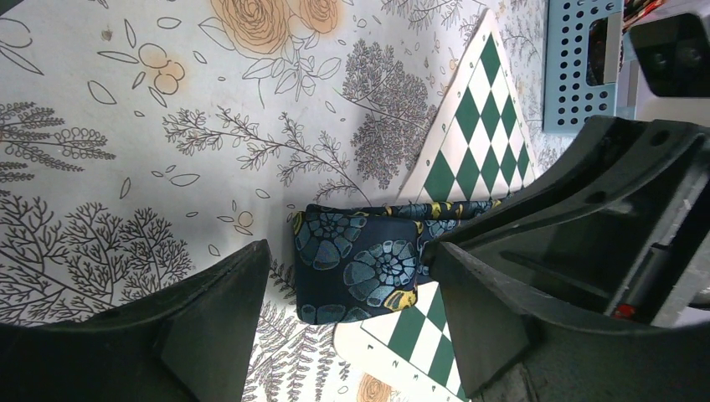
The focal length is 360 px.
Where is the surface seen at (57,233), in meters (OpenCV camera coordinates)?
(-0.093, 0.009, 0.111)

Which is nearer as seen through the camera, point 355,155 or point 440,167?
point 355,155

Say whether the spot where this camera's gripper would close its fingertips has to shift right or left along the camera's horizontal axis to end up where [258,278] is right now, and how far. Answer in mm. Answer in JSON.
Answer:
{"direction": "left", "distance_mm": 35}

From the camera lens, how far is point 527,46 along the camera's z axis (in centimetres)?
43.0

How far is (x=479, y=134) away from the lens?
338 mm

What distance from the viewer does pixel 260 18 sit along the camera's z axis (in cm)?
15.9

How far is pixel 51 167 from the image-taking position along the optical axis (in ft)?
0.357

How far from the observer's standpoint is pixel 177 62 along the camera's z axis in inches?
5.27

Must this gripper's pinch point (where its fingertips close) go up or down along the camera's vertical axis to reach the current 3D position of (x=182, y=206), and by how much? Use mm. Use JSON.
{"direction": "up", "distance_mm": 18}

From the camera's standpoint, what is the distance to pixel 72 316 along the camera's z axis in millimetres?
116

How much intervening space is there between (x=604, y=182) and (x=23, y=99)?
8.36 inches

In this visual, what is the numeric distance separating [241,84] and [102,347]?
0.125 metres

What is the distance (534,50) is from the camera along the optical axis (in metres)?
0.450

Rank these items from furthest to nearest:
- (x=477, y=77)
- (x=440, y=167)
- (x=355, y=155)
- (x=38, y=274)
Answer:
(x=477, y=77) > (x=440, y=167) > (x=355, y=155) > (x=38, y=274)

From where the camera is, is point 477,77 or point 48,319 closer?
point 48,319

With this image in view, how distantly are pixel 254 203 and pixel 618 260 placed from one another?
0.163 metres

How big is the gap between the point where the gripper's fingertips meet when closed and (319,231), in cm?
1.8

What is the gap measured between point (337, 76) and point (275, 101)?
4.6 centimetres

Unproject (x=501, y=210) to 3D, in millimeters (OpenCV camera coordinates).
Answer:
(75, 3, 185)

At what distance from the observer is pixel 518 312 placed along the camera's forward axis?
0.077 m

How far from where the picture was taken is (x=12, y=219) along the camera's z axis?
0.104 meters

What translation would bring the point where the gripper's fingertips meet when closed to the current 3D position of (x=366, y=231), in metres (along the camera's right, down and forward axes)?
(0.006, -0.007, 0.011)

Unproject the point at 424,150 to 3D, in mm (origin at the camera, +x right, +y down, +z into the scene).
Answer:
(50, -40, 266)

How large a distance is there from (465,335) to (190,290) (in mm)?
83

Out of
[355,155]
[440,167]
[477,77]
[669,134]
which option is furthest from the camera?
[477,77]

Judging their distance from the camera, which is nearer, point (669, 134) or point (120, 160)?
point (120, 160)
